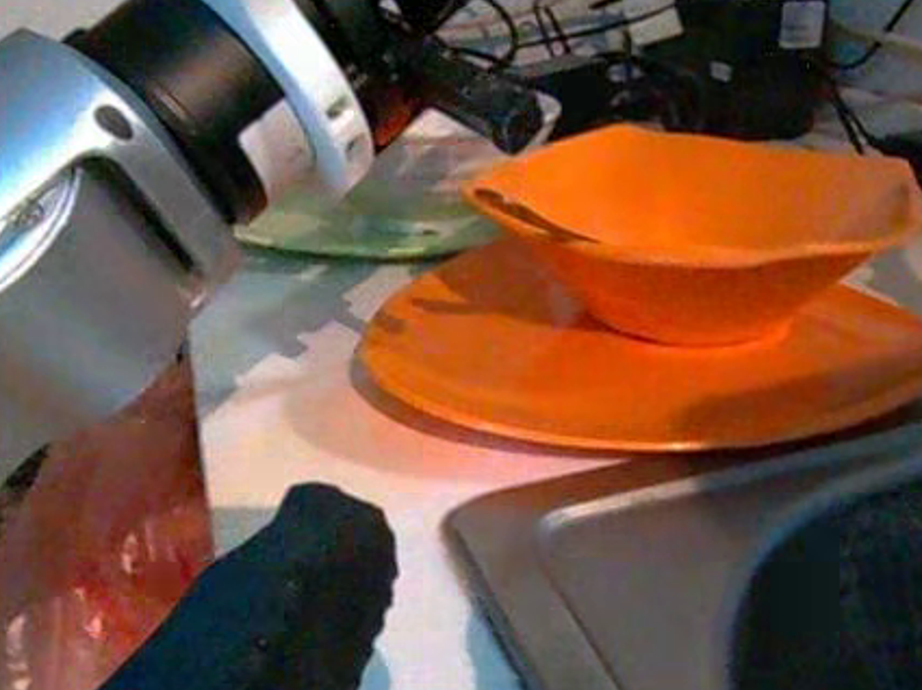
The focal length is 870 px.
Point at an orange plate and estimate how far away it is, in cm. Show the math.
Position in the image: (482, 343)
Edge pixels: (373, 321), (917, 395)
Size in pixels = sqrt((917 - 373)^2 + (395 - 321)^2) = 549 px
True size: about 22.4 cm
Depth = focal length * true size / size in pixels = 870 * 22.4 / 549 = 35.5 cm
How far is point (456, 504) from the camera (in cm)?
28.7
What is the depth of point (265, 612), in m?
0.073
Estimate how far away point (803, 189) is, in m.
0.421
